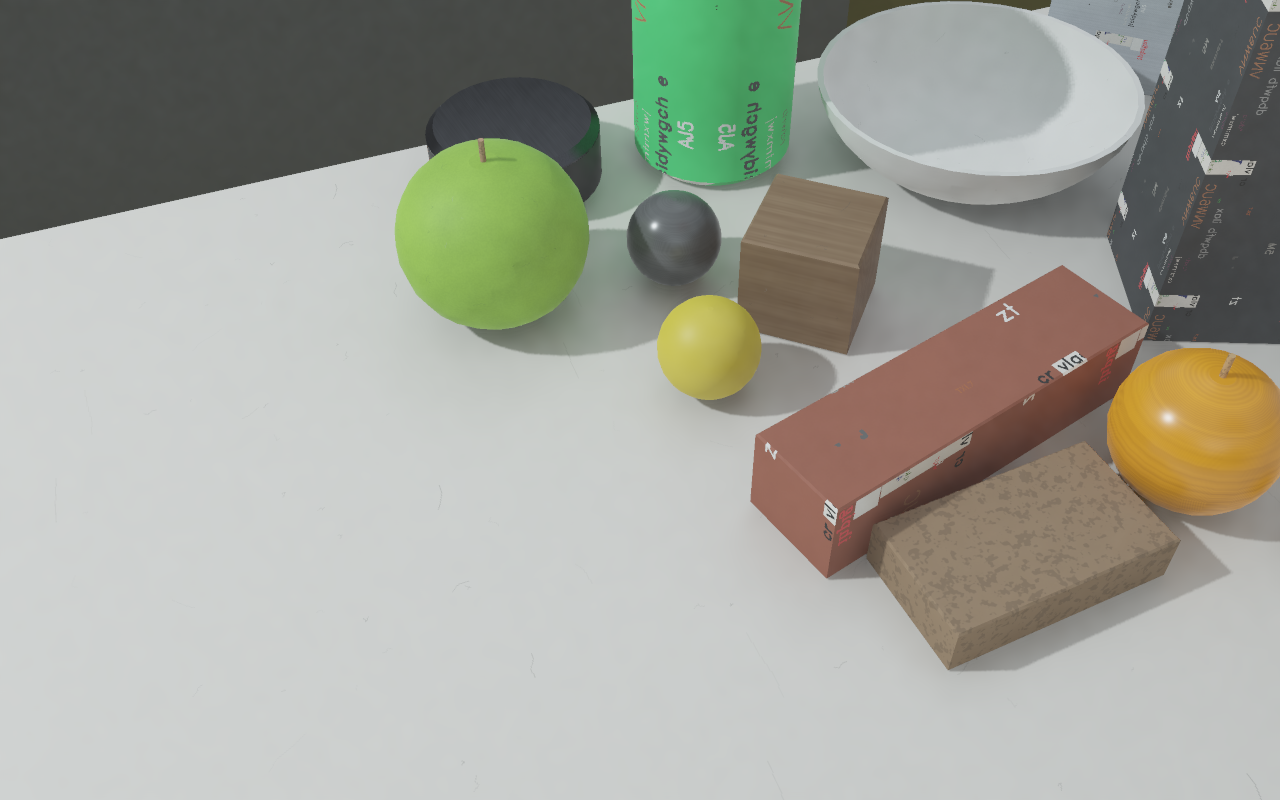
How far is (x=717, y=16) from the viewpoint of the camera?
1.776 feet

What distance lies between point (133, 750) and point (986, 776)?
0.915ft

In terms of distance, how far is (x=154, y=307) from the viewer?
0.56 metres

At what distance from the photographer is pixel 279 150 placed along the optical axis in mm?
1014

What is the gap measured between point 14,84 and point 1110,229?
76.8 centimetres

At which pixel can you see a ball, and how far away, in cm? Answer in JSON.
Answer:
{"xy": [674, 237], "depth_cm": 53.1}

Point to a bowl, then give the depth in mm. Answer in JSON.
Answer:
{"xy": [978, 100], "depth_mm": 653}

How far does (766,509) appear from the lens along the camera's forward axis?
464mm

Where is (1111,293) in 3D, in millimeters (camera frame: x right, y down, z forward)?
(213, -48, 554)

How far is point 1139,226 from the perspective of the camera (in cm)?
53.8

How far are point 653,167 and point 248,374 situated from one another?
22.8 cm

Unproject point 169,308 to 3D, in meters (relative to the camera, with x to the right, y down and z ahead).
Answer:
(-0.214, -0.042, 0.557)

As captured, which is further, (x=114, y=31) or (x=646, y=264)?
(x=114, y=31)

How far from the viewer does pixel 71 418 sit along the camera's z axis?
51.0cm

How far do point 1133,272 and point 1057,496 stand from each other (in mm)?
150

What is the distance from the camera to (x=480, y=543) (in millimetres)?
462

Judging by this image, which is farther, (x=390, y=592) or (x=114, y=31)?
(x=114, y=31)

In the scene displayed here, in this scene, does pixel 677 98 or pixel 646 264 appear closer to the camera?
pixel 646 264

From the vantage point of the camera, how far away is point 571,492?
1.570 ft
